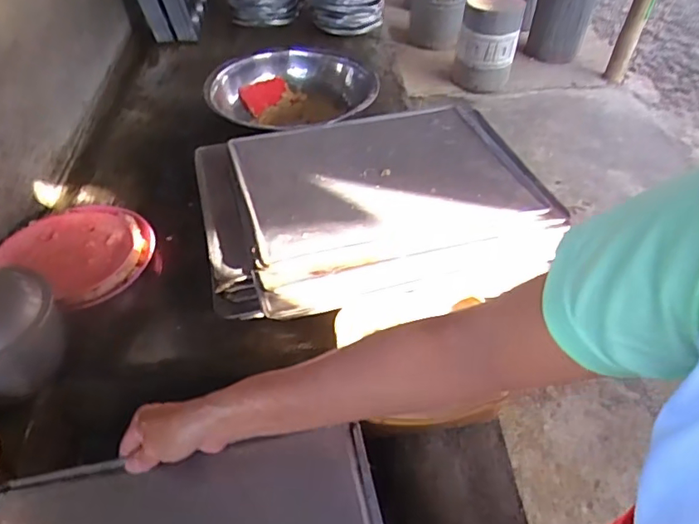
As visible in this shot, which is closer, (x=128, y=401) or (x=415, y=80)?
(x=128, y=401)

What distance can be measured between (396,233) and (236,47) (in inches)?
36.05

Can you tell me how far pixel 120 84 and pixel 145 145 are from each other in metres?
0.223

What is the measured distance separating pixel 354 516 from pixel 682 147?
7.652ft

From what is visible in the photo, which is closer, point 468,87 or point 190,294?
point 190,294

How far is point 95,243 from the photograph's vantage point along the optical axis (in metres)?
0.804

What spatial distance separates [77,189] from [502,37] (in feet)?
6.548

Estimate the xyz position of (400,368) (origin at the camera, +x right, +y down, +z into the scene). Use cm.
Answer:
(4.0, 8.5, 42.5)

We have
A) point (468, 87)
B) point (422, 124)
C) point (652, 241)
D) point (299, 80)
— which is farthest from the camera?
point (468, 87)

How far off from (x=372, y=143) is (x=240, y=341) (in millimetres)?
392

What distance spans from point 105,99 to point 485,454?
1006 millimetres

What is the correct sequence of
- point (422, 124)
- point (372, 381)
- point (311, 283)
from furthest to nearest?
point (422, 124) > point (311, 283) > point (372, 381)

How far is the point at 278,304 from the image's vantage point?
658 mm

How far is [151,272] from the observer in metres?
0.799

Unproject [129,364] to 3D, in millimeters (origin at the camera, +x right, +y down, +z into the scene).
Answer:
(-281, 131, 679)

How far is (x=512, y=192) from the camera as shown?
0.794 meters

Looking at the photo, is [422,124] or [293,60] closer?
[422,124]

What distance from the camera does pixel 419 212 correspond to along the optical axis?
29.69 inches

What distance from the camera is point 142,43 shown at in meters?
1.264

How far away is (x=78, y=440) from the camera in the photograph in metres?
0.724

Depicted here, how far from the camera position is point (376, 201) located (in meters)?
0.771

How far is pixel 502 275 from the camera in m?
0.706

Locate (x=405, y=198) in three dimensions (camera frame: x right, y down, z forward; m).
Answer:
(0.083, -0.093, 0.778)
